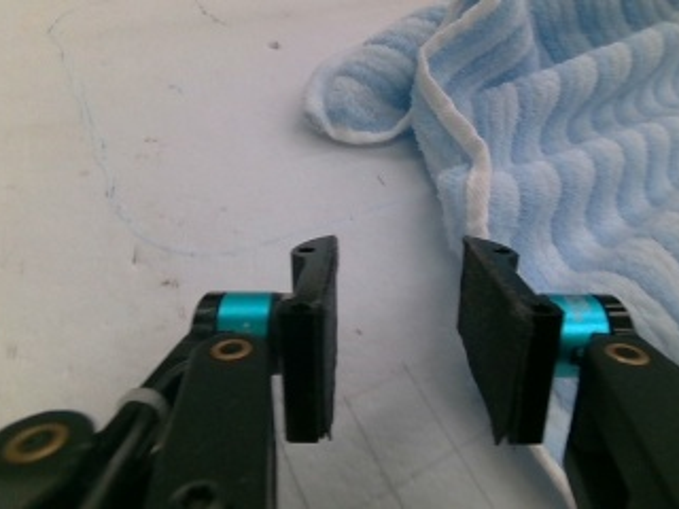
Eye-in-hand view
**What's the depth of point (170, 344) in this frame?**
12.7 cm

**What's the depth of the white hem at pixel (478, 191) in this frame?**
14.0 cm

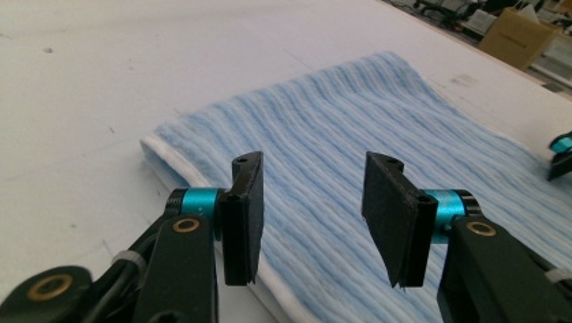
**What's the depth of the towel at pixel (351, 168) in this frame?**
20.1 cm

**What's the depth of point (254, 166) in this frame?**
9.4 cm

